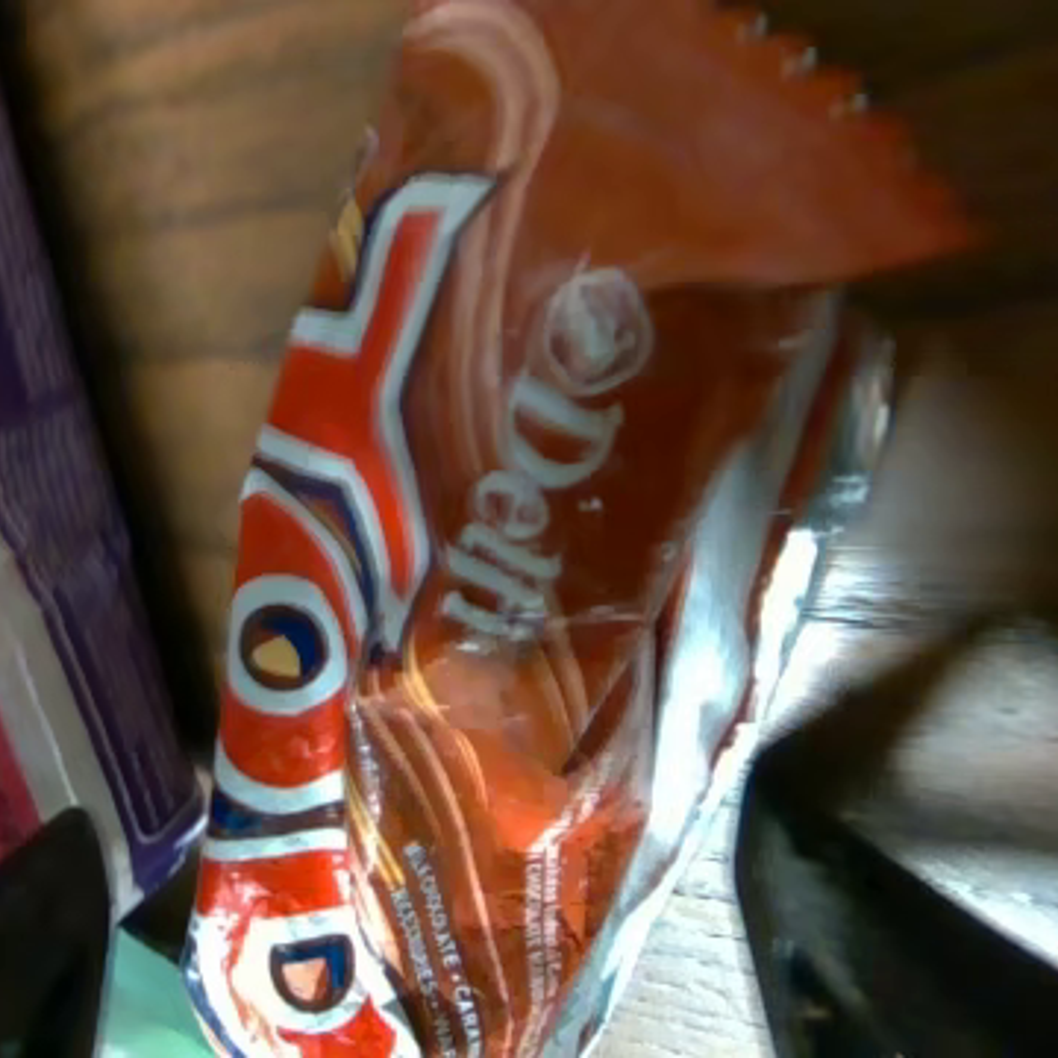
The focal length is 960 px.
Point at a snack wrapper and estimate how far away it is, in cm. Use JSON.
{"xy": [583, 365], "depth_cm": 6.3}
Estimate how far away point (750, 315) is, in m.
0.062
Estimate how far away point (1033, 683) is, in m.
0.074
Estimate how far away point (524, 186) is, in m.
0.062
